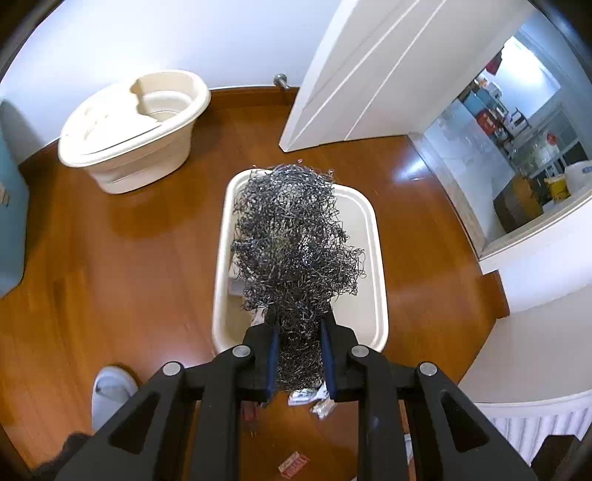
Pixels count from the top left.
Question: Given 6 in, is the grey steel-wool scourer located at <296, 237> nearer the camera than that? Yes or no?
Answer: Yes

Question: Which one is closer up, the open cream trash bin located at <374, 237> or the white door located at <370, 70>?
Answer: open cream trash bin

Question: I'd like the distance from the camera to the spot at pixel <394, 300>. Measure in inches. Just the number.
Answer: 22.7

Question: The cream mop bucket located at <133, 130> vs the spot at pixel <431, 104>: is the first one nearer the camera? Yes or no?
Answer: Yes

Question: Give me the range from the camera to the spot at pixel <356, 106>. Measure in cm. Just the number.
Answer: 57.0

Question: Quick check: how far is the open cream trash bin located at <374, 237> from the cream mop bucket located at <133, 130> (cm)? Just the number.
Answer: 45.1

